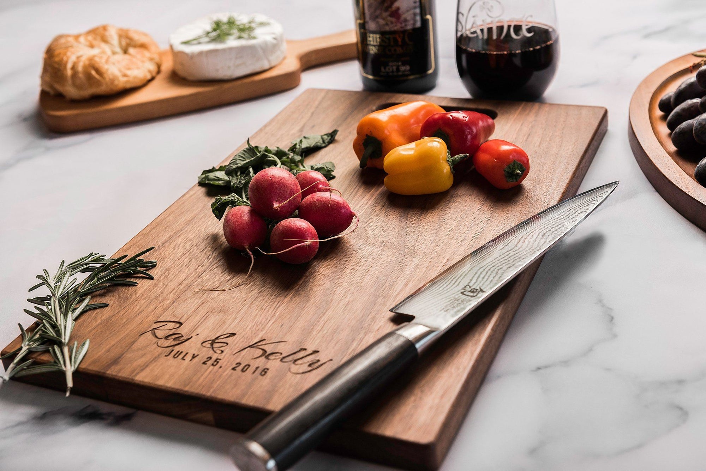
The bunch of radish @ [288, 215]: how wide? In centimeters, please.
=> 8.7 centimetres
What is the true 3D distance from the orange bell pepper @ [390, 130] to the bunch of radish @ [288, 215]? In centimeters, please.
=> 13.6 centimetres
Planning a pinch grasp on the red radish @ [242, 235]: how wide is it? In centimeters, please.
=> 2.9 centimetres
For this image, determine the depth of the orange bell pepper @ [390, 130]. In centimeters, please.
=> 75.6 centimetres
